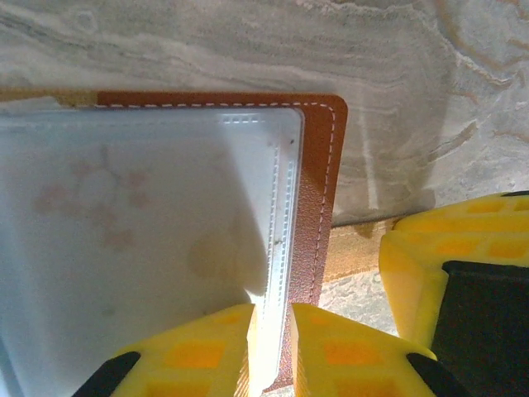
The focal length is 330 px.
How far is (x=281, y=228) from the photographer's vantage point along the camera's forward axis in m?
0.092

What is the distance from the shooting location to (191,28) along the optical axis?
0.214 ft

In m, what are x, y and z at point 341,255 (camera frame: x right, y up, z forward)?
(0.025, -0.019, 0.110)

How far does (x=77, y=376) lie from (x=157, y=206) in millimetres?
50

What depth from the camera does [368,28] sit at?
8.2 centimetres

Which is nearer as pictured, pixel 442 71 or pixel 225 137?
pixel 225 137

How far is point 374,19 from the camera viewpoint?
82 mm

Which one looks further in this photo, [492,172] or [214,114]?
[492,172]

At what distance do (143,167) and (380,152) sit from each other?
70 mm

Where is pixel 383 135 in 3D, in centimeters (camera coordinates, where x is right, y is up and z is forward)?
(3.5, 2.0, 9.9)

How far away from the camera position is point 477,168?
127 millimetres

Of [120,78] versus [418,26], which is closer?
[120,78]

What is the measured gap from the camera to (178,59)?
66mm

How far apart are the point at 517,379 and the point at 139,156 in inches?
3.62

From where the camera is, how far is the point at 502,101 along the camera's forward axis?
0.117 m

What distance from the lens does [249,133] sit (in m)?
0.077
